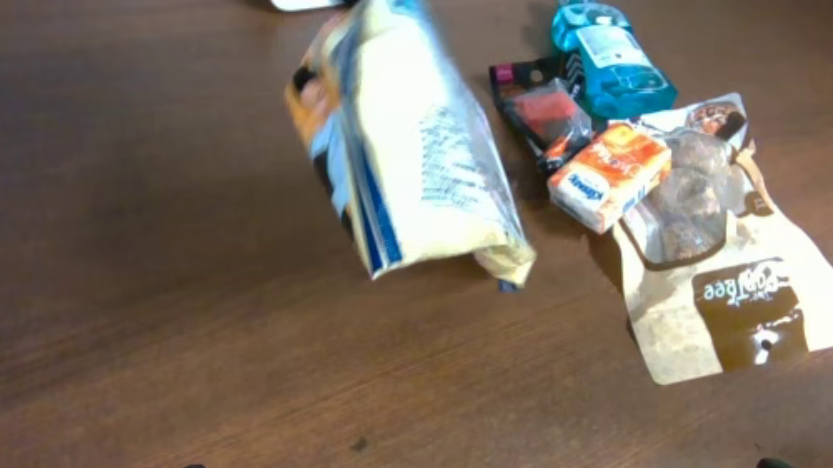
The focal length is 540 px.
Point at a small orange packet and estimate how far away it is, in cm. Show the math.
Pixel: (620, 167)
Opposite edges: (569, 212), (649, 138)
Apparent span = √((649 − 569)² + (212 − 138)²) = 109 px
True span ≈ 7.8 cm
Distance = focal length × true span ÷ apparent span = 540 × 7.8 ÷ 109 = 38.6 cm
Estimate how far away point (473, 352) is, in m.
0.322
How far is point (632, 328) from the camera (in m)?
0.356
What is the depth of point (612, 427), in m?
0.314
